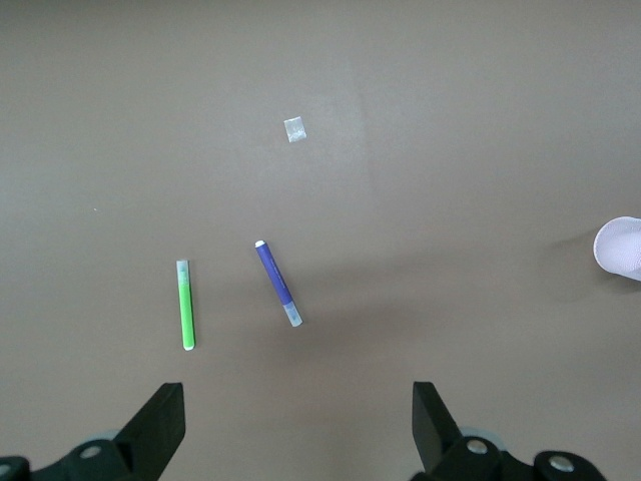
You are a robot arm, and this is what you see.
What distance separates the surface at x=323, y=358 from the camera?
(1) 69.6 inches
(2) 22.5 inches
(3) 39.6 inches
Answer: (2) 22.5 inches
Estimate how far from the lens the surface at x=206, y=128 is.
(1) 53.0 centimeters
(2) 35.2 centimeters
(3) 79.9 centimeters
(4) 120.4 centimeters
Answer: (1) 53.0 centimeters
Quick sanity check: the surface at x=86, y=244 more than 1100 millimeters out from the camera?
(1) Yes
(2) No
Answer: (2) No
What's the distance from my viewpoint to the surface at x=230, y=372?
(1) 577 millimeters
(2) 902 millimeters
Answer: (1) 577 millimeters
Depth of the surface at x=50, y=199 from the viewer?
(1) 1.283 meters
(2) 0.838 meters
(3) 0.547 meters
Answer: (3) 0.547 meters
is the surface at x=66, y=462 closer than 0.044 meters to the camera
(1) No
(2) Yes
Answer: (1) No
